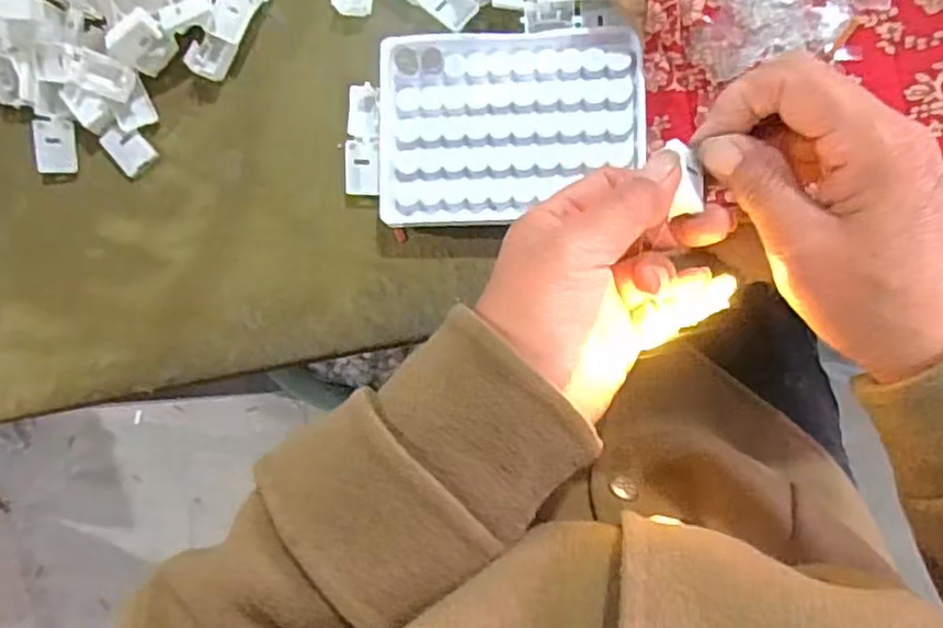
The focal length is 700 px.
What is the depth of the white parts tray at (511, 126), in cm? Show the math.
Opposite edges: (379, 126), (646, 126)
Actual size ≈ 13.2 cm
Size in pixels = 646 - 379 = 267 px
Depth = focal length × actual size / size in pixels = 700 × 13.2 / 267 = 34.6 cm
